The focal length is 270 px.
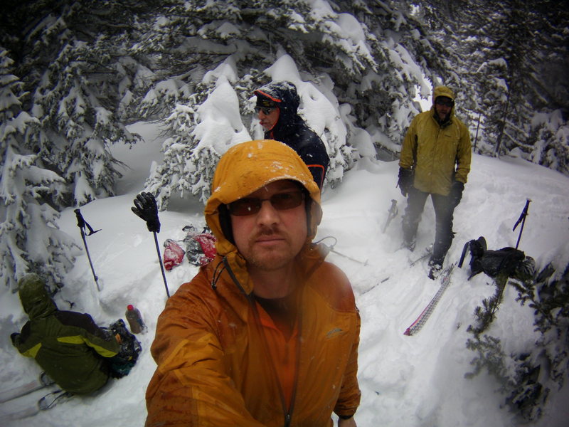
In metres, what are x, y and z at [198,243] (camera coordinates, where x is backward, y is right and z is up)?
(-5.50, -1.75, -0.62)

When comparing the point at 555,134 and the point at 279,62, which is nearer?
the point at 279,62

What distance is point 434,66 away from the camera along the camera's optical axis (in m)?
8.43

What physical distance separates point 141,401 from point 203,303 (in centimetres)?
341

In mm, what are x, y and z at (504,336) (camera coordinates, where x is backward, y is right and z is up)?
(-2631, 2154, -1200)

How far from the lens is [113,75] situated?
34.8ft

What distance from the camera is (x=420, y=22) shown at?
26.7 feet

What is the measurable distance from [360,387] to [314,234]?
2.53 metres

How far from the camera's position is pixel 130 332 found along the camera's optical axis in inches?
178

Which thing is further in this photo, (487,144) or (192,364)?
(487,144)

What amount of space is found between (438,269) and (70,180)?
40.0 ft

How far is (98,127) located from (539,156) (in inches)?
700

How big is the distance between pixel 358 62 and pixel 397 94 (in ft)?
6.71

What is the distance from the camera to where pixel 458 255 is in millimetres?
4906

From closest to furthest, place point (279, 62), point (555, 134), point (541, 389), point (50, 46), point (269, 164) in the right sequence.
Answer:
1. point (269, 164)
2. point (541, 389)
3. point (279, 62)
4. point (50, 46)
5. point (555, 134)

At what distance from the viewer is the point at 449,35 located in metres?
13.4

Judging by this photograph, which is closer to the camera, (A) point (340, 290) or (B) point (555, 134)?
(A) point (340, 290)

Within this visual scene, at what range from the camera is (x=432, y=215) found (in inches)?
229

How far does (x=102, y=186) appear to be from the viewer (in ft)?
33.2

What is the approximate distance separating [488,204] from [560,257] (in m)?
3.82

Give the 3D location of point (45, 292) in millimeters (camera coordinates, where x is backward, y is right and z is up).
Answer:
(-3688, -3282, -1078)

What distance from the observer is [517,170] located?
7551 millimetres

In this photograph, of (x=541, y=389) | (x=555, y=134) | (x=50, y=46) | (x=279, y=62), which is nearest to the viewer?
(x=541, y=389)
